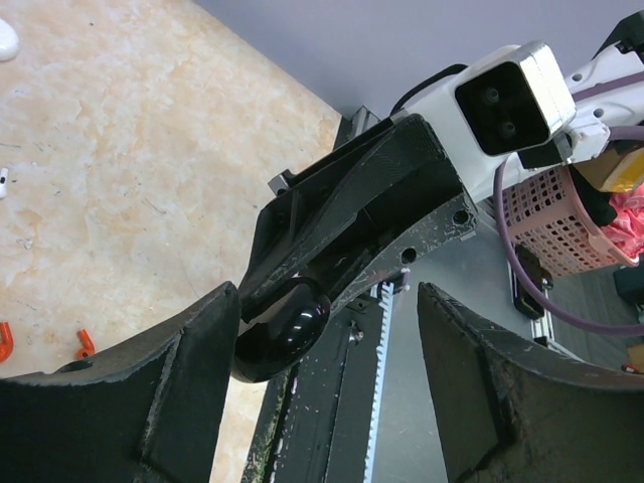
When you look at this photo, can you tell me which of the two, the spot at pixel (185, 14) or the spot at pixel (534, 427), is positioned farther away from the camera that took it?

spot at pixel (185, 14)

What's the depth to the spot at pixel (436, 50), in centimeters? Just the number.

64.6

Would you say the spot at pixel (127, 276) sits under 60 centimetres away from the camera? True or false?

True.

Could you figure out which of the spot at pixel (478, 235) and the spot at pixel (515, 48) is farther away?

spot at pixel (478, 235)

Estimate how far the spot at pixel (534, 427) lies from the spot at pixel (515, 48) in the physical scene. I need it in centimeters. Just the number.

17.0

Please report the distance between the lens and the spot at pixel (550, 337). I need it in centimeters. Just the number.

80.2

